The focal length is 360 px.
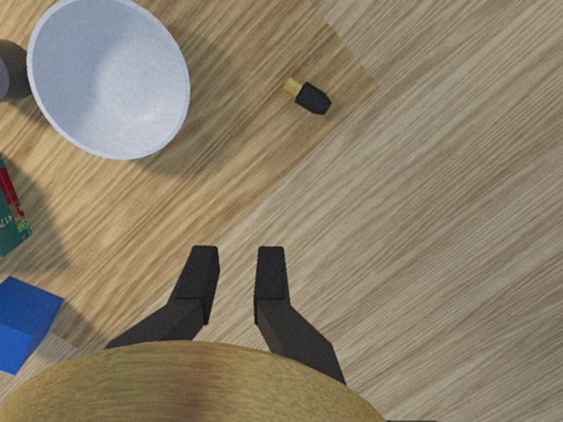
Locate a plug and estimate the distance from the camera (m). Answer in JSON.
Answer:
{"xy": [307, 96], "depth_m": 0.251}

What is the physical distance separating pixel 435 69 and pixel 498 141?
0.081 m

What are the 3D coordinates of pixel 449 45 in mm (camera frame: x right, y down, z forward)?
(119, -118, 259)

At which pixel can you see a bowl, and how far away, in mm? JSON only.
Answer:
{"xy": [108, 76], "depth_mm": 253}

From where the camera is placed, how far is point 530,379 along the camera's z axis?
1.297 feet

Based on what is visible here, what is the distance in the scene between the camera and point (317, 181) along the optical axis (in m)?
0.295

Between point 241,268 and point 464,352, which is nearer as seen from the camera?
point 241,268

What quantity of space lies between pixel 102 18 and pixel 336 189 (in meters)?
0.202

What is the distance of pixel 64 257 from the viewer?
0.312 m

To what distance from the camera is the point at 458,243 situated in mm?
324

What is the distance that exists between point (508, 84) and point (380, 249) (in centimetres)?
16.1

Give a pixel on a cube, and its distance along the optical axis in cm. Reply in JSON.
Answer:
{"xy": [24, 321], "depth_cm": 29.0}

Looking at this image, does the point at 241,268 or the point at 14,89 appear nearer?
the point at 14,89

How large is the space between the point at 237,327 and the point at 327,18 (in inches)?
10.84

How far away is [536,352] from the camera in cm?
38.0

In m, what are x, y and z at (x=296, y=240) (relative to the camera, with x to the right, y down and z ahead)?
(0.013, 0.026, 0.316)

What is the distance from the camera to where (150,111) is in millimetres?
263

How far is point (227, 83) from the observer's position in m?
0.261

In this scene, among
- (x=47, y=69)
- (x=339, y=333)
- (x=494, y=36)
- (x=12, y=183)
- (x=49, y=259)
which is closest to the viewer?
(x=47, y=69)

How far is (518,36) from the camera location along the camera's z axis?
258 millimetres
